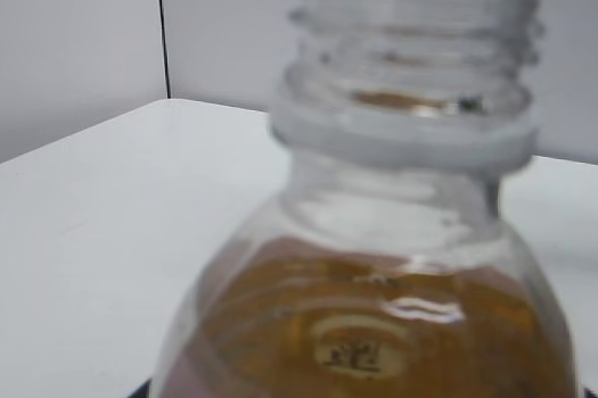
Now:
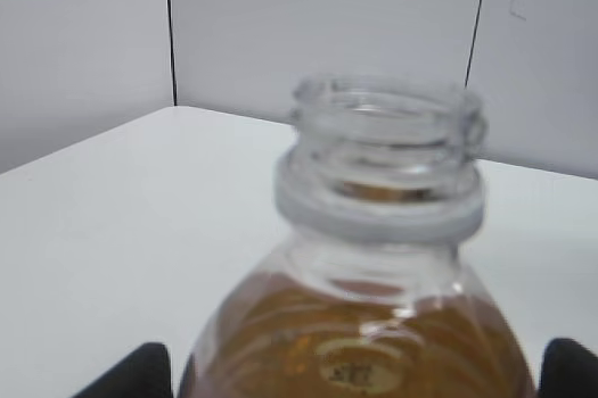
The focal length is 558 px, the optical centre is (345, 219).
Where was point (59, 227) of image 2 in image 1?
[45, 220]
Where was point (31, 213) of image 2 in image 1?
[16, 205]
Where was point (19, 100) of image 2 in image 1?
[6, 93]
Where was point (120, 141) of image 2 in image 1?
[110, 133]
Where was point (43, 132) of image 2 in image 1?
[32, 126]
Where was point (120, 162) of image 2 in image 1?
[110, 153]
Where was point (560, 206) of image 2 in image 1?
[567, 192]
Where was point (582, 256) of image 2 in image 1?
[592, 241]
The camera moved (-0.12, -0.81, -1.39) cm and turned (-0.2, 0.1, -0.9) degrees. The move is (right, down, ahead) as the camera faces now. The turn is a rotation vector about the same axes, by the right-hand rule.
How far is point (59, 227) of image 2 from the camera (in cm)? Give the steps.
Same point in image 1: (45, 220)
Lens distortion: small
Corrected for the turn = (45, 220) rotated by (0.2, -0.1, 0.9) degrees = (44, 213)
Parallax in x = 44 − 59 = -15 px
Pixels from centre = 44 − 345 = -301 px
Depth = (focal length × move right − pixels from centre × move ahead) ÷ parallax = (558 × (-0.12) − (-301) × (-1.39)) ÷ (-15) = (-66.96 − 418.39) ÷ (-15) = -485.35 ÷ (-15) = 32.4 cm
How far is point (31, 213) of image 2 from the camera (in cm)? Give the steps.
Same point in image 1: (16, 205)
Lens distortion: small
Corrected for the turn = (16, 205) rotated by (0.2, -0.1, 0.9) degrees = (15, 198)
Parallax in x = 15 − 31 = -16 px
Pixels from centre = 15 − 345 = -330 px
Depth = (focal length × move right − pixels from centre × move ahead) ÷ parallax = (558 × (-0.12) − (-330) × (-1.39)) ÷ (-16) = (-66.96 − 458.7) ÷ (-16) = -525.66 ÷ (-16) = 32.9 cm
